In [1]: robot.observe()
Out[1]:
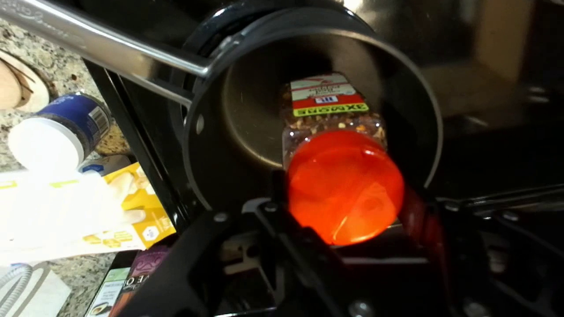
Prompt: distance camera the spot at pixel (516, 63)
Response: ~12.8 inches.

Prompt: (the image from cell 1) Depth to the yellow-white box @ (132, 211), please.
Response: ~16.0 inches.

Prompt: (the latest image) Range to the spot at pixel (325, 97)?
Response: ~7.9 inches.

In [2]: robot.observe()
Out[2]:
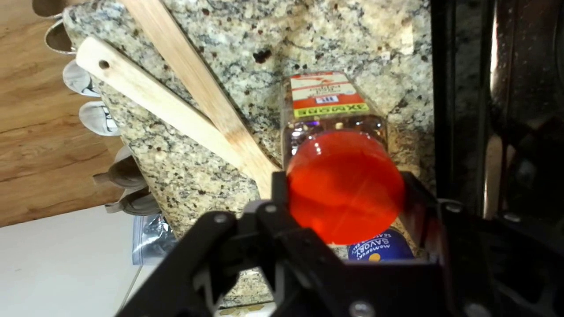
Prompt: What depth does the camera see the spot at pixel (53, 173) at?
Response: ~51.3 inches.

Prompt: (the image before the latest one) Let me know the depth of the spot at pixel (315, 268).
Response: ~3.3 inches.

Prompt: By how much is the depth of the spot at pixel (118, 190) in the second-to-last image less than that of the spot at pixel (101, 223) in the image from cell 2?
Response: 33.5 inches.

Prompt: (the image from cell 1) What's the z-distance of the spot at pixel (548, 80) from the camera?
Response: ~13.2 inches.

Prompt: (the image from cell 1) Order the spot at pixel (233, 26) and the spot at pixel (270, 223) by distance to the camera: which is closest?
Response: The spot at pixel (270, 223).

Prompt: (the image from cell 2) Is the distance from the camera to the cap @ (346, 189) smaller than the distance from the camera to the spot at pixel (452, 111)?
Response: Yes.

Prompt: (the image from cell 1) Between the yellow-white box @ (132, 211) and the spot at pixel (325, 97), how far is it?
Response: ~12.4 inches.

